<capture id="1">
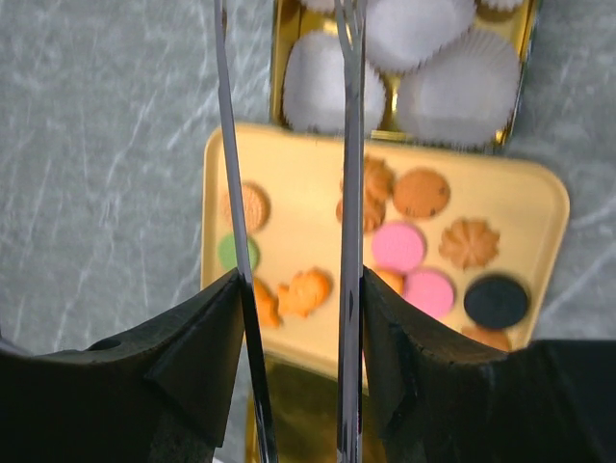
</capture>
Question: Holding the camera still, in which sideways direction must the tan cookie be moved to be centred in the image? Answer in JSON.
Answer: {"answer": "left"}

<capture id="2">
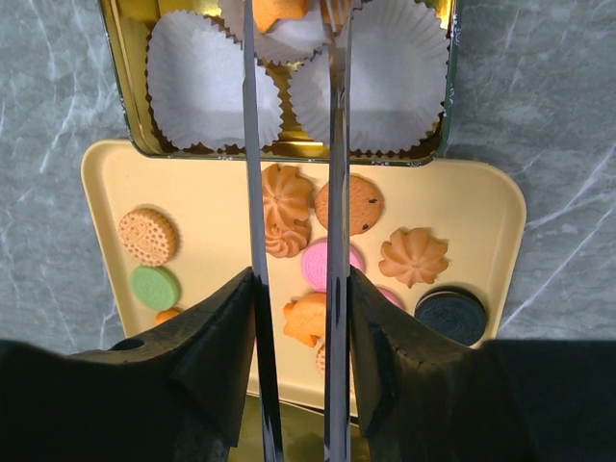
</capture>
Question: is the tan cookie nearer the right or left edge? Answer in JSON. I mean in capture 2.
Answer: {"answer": "left"}

